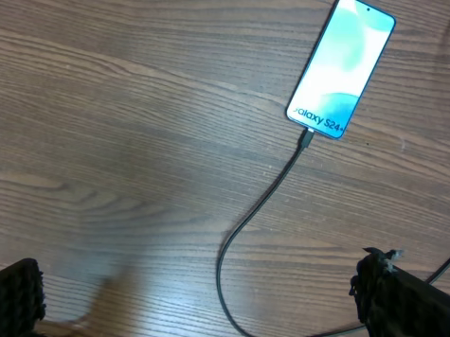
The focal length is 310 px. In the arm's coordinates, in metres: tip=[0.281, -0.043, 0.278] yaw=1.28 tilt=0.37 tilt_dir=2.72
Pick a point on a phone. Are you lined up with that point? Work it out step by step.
Phone: at (358, 28)
Going straight down, the gripper lands at: (178, 175)
Offset right in the image ≈ 0.211 m
Offset up in the image ≈ 0.176 m
Image right, in the arm's axes = (cos(yaw), sin(yaw)) = (cos(1.28), sin(1.28)) = (0.287, 0.958)
Image up, in the arm's axes = (-sin(yaw), cos(yaw)) = (-0.958, 0.287)
Move = offset right × image right + offset up × image up = 0.211 × (0.287, 0.958) + 0.176 × (-0.958, 0.287) = (-0.108, 0.253) m
Target = tip + move = (0.281, -0.043) + (-0.108, 0.253) = (0.173, 0.210) m
Distance to move = √((-0.108)² + 0.253²) = 0.275 m
Lined up (within 0.02 m)? 0.275 ≥ 0.02, so no
